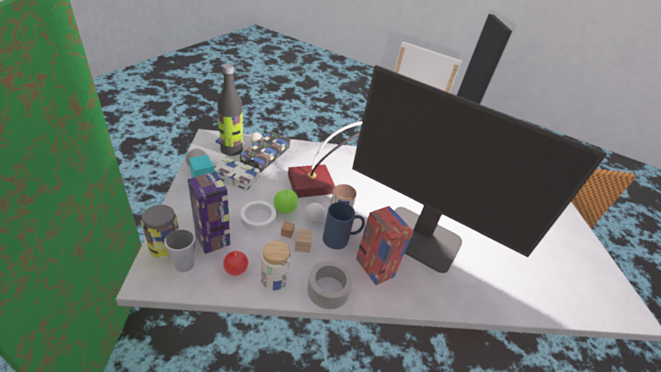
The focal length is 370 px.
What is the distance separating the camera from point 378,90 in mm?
920

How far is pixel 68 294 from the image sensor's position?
1227mm

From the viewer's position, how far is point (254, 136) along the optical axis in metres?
1.302

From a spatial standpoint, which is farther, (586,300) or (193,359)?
(193,359)

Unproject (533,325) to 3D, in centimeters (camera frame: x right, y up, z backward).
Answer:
(50.1, -34.6, -92.0)

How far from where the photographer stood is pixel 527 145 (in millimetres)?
791

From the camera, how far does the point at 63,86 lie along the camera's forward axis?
1091mm

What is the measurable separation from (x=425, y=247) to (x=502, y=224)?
0.728ft

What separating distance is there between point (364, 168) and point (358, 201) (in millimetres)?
147

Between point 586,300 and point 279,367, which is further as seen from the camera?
point 279,367

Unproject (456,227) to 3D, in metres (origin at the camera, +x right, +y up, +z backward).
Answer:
(0.388, -0.129, -1.149)

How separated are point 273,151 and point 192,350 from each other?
1012 mm

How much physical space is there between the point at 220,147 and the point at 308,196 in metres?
0.358

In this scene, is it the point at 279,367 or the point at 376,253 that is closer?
the point at 376,253

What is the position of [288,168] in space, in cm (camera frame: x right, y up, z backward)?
(-13.8, 5.6, -120.7)

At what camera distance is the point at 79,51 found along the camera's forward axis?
1.151 m

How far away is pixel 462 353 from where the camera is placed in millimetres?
1798

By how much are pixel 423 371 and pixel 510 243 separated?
3.447 feet

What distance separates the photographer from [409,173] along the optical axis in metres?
0.993

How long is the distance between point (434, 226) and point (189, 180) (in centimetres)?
65.7

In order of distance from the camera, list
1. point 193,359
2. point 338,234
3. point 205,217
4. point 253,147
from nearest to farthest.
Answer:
point 205,217
point 338,234
point 253,147
point 193,359

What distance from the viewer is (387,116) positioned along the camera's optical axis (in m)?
0.943

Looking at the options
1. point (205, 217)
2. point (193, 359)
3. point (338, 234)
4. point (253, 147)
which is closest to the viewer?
point (205, 217)
